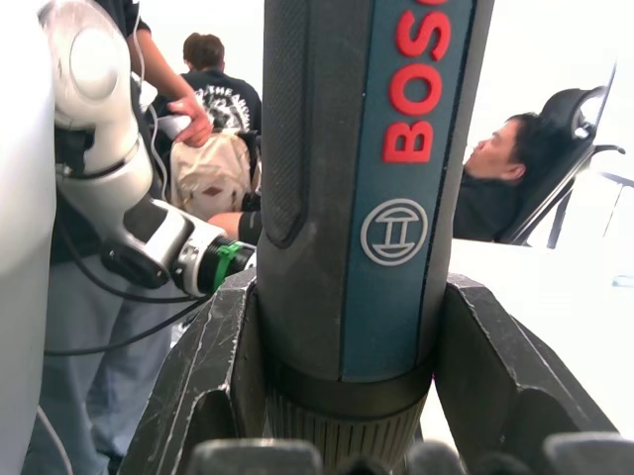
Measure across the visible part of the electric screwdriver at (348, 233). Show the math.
Actual size ≈ 3.3 cm
Opposite edges: (263, 231), (450, 237)
Apparent size = √((450 - 263)² + (237 - 231)²) = 187 px
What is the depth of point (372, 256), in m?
0.063
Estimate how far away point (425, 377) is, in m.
0.081
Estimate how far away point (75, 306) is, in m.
0.567
